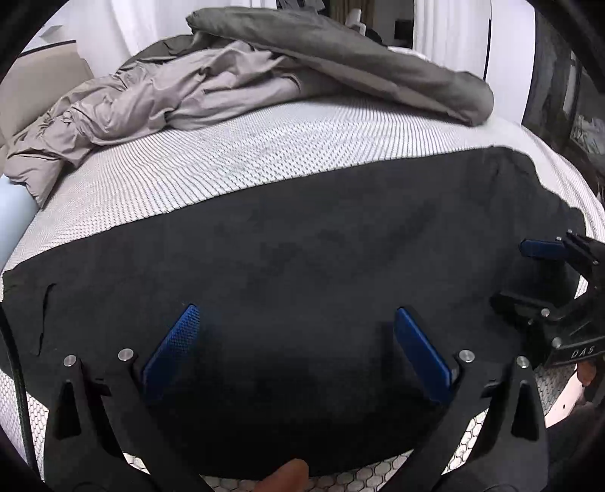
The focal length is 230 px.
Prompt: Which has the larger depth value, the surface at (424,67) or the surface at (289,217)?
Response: My answer is the surface at (424,67).

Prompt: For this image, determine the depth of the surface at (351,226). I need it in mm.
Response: The surface at (351,226) sits about 193 millimeters away.

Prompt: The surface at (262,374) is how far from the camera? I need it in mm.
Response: 119 millimeters from the camera.

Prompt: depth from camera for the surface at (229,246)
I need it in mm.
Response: 183 millimeters.

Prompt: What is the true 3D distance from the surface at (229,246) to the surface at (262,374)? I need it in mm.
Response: Looks like 104 millimeters.

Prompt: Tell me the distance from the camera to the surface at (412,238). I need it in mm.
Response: It's 185 millimeters away.

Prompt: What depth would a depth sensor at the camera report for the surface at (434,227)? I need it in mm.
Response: The depth is 191 millimeters.

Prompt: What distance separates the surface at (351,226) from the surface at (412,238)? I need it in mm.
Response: Somewhere around 56 millimeters.

